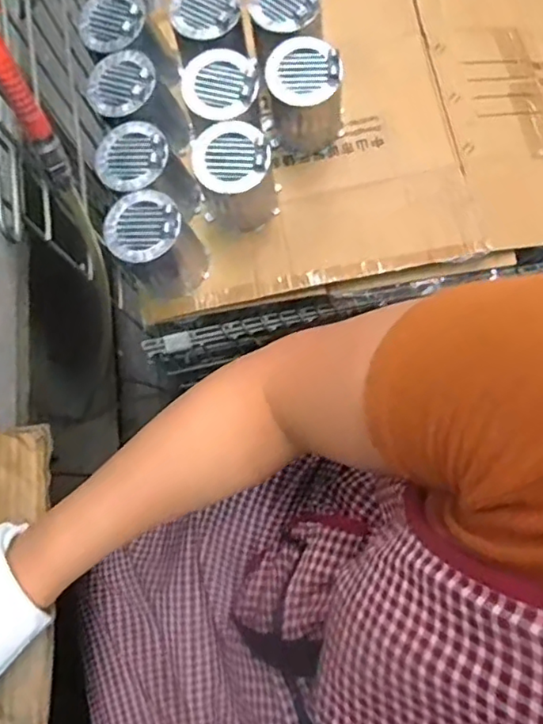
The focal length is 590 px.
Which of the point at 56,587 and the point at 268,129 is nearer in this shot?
the point at 56,587

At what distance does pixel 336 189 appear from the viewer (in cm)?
74.5

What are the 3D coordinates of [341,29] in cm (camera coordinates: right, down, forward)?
(10.1, -47.7, 82.3)

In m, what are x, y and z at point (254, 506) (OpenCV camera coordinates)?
(-0.015, 0.128, 0.534)

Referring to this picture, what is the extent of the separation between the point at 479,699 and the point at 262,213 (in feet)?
2.028

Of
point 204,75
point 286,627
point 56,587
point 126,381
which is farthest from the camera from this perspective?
point 126,381

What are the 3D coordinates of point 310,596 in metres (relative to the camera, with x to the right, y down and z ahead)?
(0.028, 0.167, 0.429)

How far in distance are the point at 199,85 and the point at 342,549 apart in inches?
20.79

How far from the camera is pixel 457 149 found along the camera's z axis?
0.742 metres

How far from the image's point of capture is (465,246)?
0.705 m

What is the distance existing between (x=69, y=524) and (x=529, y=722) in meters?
0.284

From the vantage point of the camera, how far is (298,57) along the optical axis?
663 mm

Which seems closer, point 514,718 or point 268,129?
point 514,718

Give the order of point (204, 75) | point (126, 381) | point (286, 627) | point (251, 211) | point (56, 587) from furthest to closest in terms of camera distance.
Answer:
point (126, 381) > point (251, 211) > point (204, 75) > point (286, 627) > point (56, 587)

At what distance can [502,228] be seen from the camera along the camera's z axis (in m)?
0.719

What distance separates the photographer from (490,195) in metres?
0.734

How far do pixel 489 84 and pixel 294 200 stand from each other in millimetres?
313

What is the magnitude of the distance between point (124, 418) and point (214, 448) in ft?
2.836

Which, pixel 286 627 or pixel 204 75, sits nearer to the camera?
pixel 286 627

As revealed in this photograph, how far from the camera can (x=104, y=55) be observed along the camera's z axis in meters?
0.706

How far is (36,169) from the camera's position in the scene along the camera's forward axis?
501 millimetres

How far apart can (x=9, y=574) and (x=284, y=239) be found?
49.2 cm

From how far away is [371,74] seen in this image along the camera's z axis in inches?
31.65
